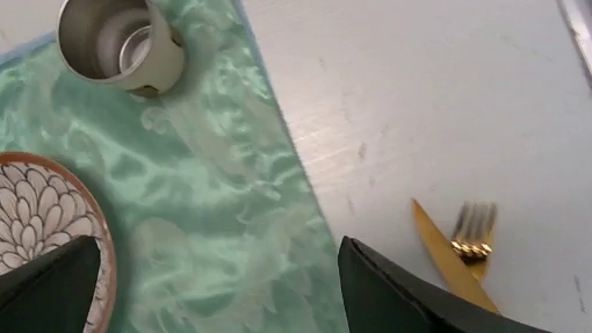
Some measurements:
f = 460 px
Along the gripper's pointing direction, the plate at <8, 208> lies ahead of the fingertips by 18 cm.
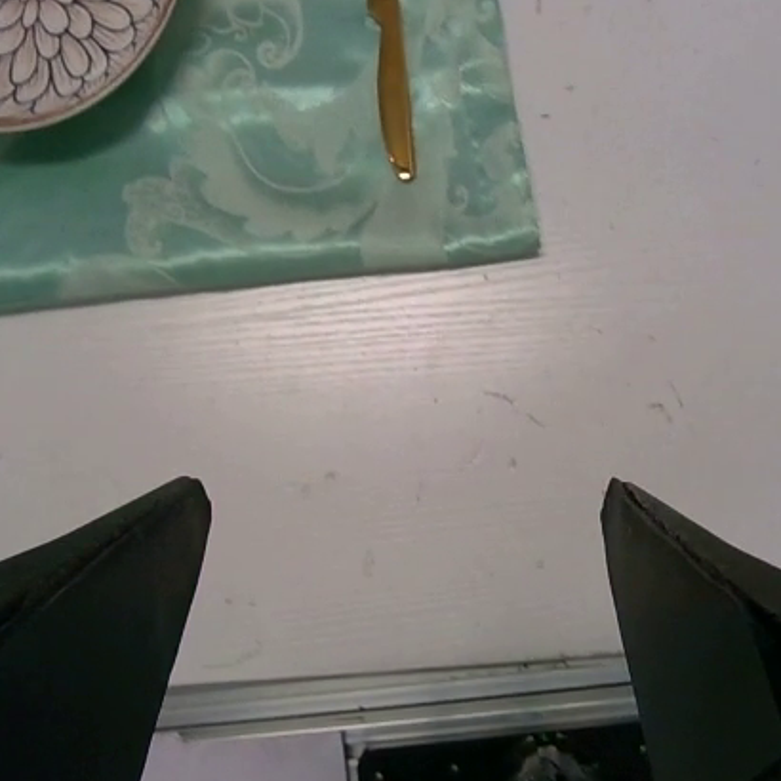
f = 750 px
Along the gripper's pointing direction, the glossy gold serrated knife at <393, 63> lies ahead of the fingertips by 34 cm.
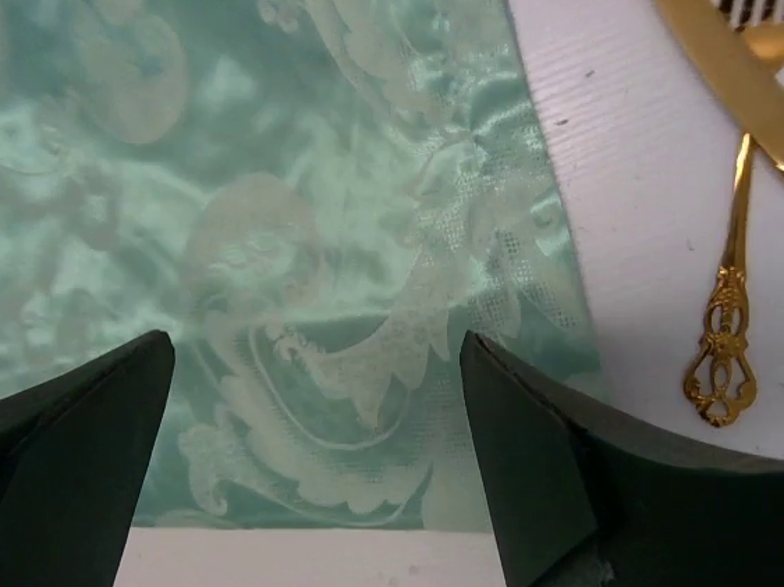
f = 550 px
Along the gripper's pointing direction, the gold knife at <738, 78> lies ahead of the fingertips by 11 cm.
